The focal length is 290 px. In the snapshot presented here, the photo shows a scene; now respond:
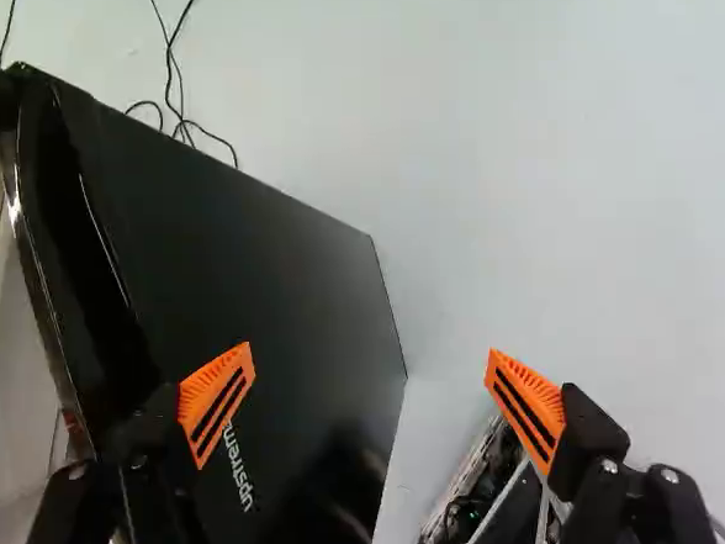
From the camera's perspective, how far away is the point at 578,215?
77.4cm

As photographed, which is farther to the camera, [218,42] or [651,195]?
[218,42]

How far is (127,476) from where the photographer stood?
0.096 metres

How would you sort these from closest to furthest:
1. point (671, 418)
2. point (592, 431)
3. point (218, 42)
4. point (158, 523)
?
1. point (158, 523)
2. point (592, 431)
3. point (671, 418)
4. point (218, 42)

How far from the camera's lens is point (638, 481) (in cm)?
9.4

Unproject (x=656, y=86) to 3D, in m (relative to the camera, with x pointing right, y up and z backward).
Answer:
(0.748, 0.472, -0.729)

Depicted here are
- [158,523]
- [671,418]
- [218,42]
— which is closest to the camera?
[158,523]

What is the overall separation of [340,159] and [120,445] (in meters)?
0.929

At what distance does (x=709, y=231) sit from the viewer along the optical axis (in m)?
0.699

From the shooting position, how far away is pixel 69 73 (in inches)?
47.41

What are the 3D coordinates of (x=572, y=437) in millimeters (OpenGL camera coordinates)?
(79, -62, -104)

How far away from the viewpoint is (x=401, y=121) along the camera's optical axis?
0.890 meters

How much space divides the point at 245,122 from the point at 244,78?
0.143m

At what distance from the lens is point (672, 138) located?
72.1cm

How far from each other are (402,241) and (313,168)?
1.204 ft

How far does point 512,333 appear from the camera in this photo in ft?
2.653

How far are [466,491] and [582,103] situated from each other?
1091 mm

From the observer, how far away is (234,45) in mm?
1022

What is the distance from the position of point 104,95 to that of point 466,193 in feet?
4.567

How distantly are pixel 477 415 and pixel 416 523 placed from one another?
0.404 m

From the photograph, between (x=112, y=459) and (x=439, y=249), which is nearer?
(x=112, y=459)

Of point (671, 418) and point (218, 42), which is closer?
point (671, 418)

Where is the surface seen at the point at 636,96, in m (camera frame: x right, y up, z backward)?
(0.703, 0.449, -0.741)
